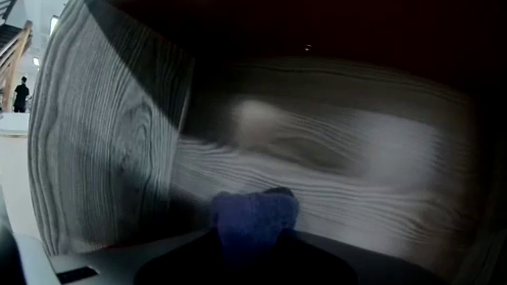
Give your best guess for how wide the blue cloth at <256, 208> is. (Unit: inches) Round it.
2 inches wide.
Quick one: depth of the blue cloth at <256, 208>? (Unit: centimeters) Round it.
I'd estimate 8 centimeters.
